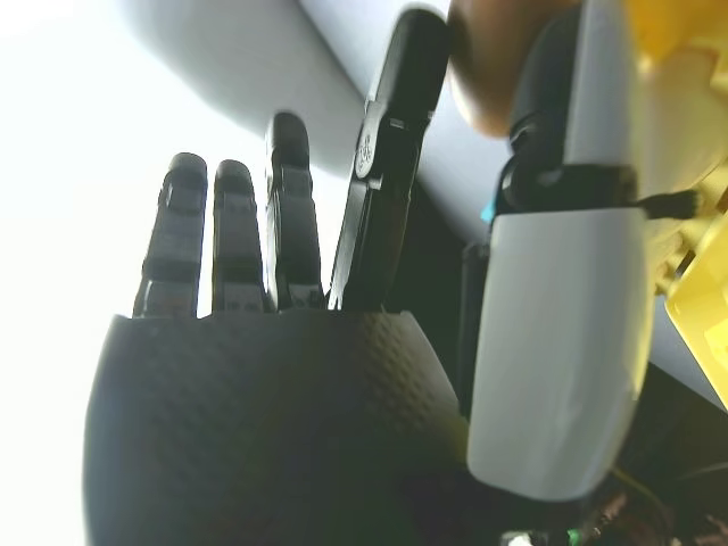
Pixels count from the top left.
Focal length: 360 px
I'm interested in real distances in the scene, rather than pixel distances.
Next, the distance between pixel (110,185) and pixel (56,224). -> The Euclidean distance from pixel (110,185) to pixel (56,224) measures 5.7 cm.
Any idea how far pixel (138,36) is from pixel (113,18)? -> As the crow flies, pixel (138,36) to pixel (113,18) is 1.8 cm.
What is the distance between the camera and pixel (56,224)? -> Pixel (56,224) has a depth from the camera of 30.4 cm.
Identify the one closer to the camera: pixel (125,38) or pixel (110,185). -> Measured from the camera, the closer of pixel (125,38) and pixel (110,185) is pixel (125,38).
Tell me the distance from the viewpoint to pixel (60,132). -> The depth of pixel (60,132) is 27.2 cm.
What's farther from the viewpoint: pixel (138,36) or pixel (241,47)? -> Between pixel (138,36) and pixel (241,47), the more distant from the lens is pixel (241,47).
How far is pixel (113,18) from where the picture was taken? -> From where the picture was taken, pixel (113,18) is about 24.7 cm away.
